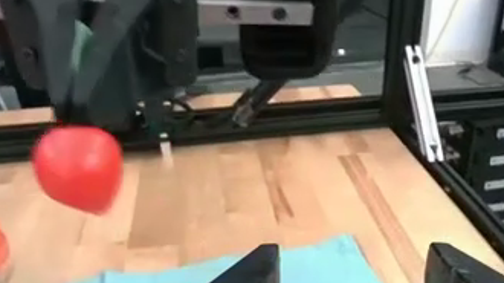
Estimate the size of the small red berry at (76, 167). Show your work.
True size ≈ 2.4 cm
Opposite edges: (64, 203), (90, 127)
Size in the image = √((90 - 64)² + (203 - 127)²) = 80 px
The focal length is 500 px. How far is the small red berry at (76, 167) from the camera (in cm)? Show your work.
Distance = focal length · true size / size in the image = 500 · 2.4 / 80 = 15.0 cm
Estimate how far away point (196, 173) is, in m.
0.569
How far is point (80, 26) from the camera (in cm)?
16.6
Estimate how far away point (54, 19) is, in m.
0.169
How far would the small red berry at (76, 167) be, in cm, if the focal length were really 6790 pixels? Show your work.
Distance = focal length · true size / size in the image = 6790 · 2.4 / 80 = 203.7 cm
